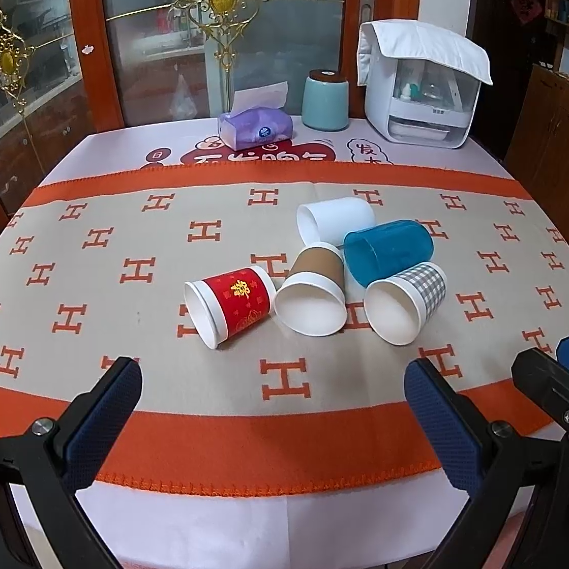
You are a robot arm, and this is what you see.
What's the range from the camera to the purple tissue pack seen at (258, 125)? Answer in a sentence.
Along the camera's viewing axis, the purple tissue pack seen at (258, 125) is 22.9 in out.
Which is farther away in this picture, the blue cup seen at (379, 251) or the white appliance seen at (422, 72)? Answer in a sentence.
Measured from the camera, the farther of the blue cup seen at (379, 251) and the white appliance seen at (422, 72) is the white appliance.
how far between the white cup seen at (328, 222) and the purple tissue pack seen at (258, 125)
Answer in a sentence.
In the real scene, the white cup seen at (328, 222) and the purple tissue pack seen at (258, 125) are separated by 13.0 in, point to point.
